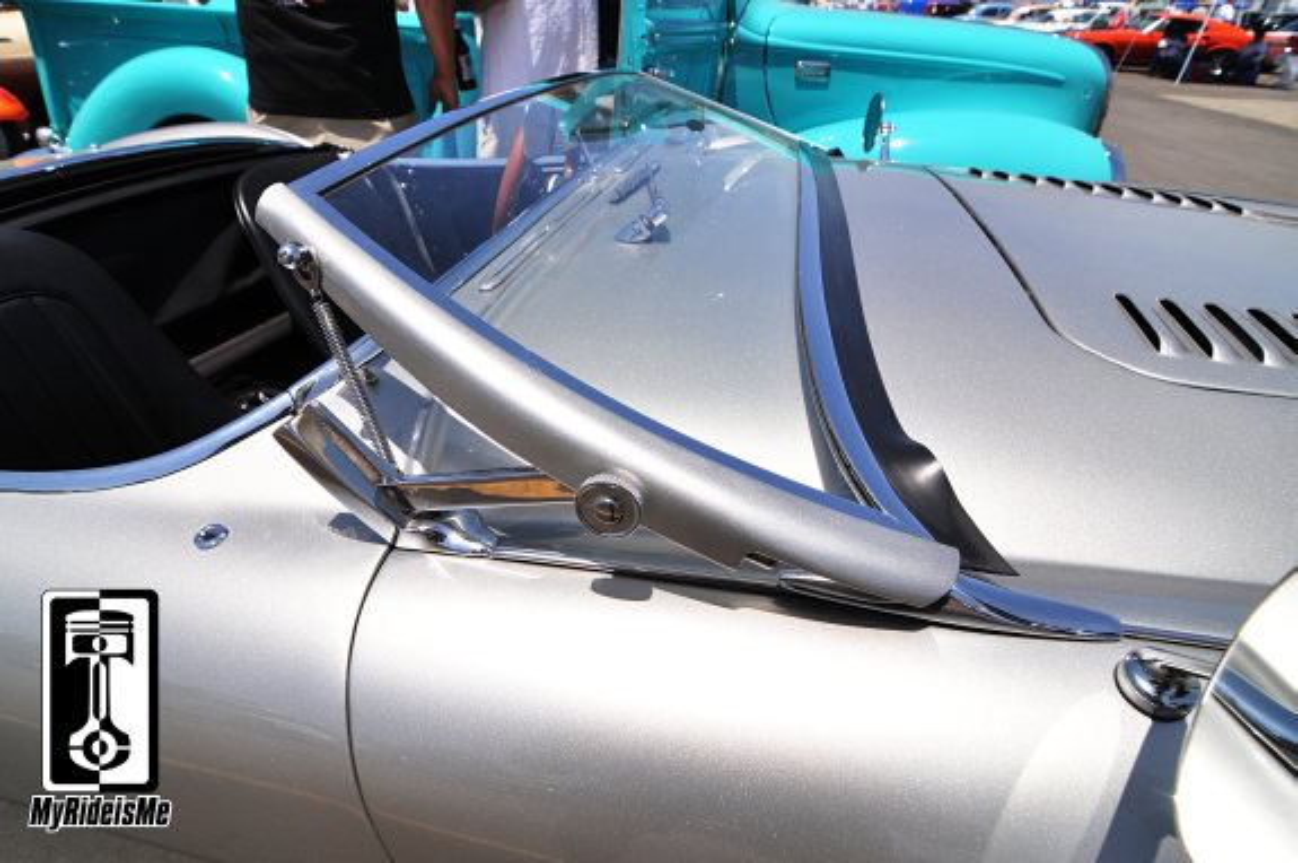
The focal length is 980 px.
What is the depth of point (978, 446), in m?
0.860
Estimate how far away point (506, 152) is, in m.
1.412
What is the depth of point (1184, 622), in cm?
73.9
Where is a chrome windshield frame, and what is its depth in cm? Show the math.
Position in the image: (597, 419)
Endpoints: (265, 202), (928, 602)
Size in pixels = √((928 − 265)² + (602 − 202)²) = 774 px
Real size ≈ 55.5 cm
Distance = focal length × real size ÷ size in pixels = 980 × 55.5 ÷ 774 = 70.3 cm
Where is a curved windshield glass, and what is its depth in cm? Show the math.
Position in the image: (619, 251)
Endpoints: (416, 143), (800, 355)
Size in pixels = √((800 − 416)² + (355 − 143)²) = 439 px
Real size ≈ 52.9 cm
Distance = focal length × real size ÷ size in pixels = 980 × 52.9 ÷ 439 = 118.1 cm
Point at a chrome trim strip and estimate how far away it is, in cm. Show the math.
Position in the image: (829, 367)
Endpoints: (802, 154), (901, 529)
Size in pixels = √((901 − 802)² + (529 − 154)²) = 388 px
Real size ≈ 35.2 cm
Distance = focal length × real size ÷ size in pixels = 980 × 35.2 ÷ 388 = 88.9 cm
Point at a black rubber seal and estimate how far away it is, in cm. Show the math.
Position in the image: (872, 391)
Endpoints: (804, 147), (967, 568)
Size in pixels = √((967 − 804)² + (568 − 147)²) = 451 px
Real size ≈ 39.8 cm
Distance = focal length × real size ÷ size in pixels = 980 × 39.8 ÷ 451 = 86.5 cm
